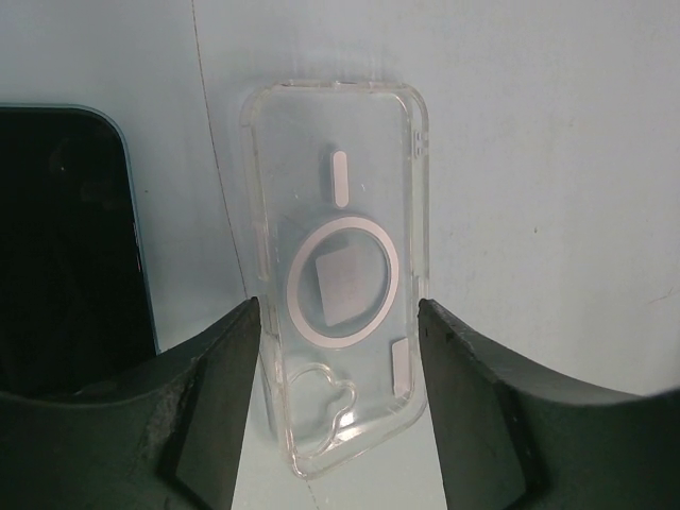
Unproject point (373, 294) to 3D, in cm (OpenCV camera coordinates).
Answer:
(1.3, 1.6, 17.8)

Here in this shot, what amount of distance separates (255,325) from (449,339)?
0.218ft

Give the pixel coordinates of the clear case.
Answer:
(340,213)

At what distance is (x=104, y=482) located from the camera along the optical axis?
0.058 m

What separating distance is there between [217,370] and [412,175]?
0.113 metres

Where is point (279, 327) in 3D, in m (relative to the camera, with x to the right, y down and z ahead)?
(-0.025, 0.027, 0.161)

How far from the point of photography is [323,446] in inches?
7.27

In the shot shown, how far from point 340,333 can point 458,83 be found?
11.6 cm

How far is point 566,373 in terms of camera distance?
0.853ft

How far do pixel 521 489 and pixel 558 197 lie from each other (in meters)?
0.186

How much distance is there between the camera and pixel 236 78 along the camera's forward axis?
0.133m

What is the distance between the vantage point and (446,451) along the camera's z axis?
113mm

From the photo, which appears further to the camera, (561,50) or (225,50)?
(561,50)

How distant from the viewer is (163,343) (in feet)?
0.466

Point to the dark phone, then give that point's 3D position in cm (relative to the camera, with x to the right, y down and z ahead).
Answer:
[64, 244], at (-8.0, -0.4, 11.8)

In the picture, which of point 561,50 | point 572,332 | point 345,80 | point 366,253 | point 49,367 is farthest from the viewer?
point 572,332

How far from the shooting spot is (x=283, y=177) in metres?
0.148

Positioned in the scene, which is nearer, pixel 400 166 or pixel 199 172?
pixel 199 172

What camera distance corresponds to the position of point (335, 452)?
7.43 inches
